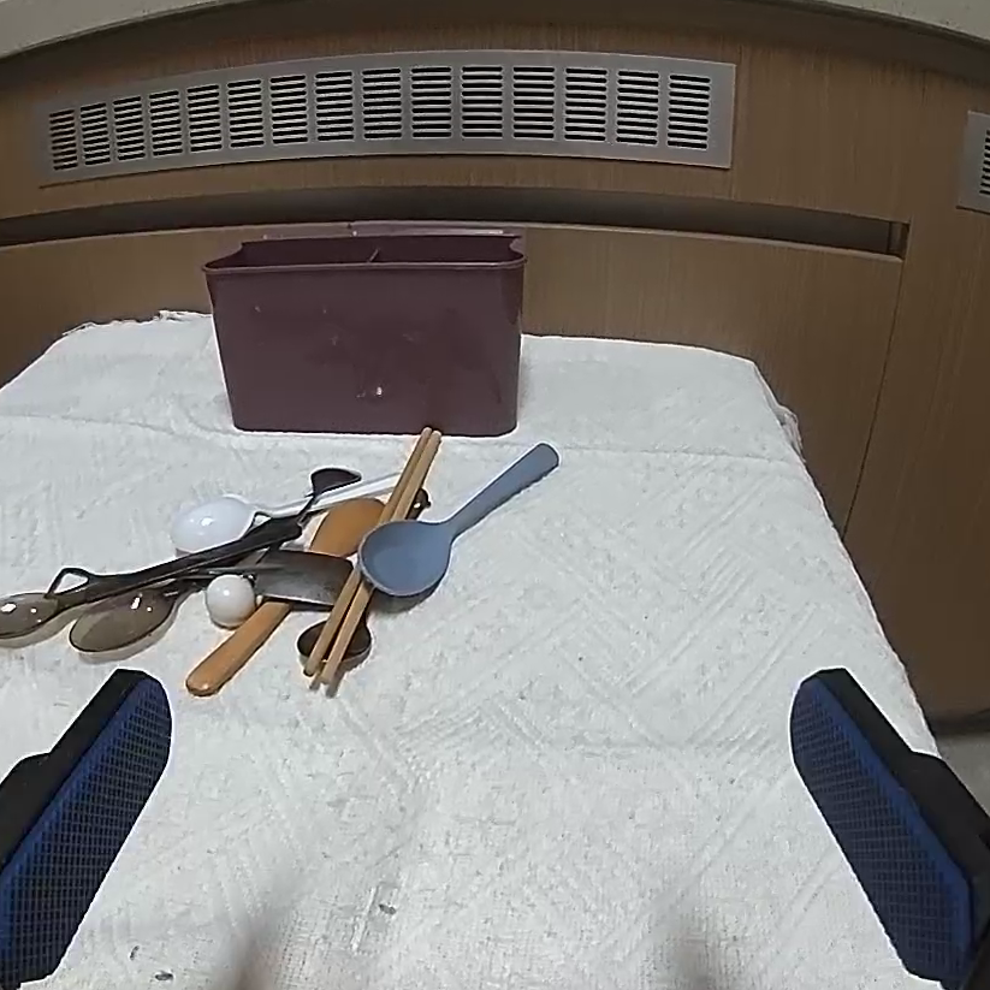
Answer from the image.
Q1. Grasp planning: width of the maroon divided utensil holder? Tell me briefly.
A1. Probably around 17.9 centimeters.

Q2. Seen from the camera, which is farther off, the white-clothed table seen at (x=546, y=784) or the white spoon seen at (x=212, y=522)? Answer in a sentence.
A2. The white spoon lies farther out.

Q3. Depth-wise, which is further back, the wooden spoon seen at (x=270, y=628) or the maroon divided utensil holder? Answer in a sentence.
A3. The maroon divided utensil holder, it's more distant.

Q4. please estimate depth for the blue spoon seen at (x=420, y=550)
Tell me briefly.
A4. 32.9 centimeters, roughly.

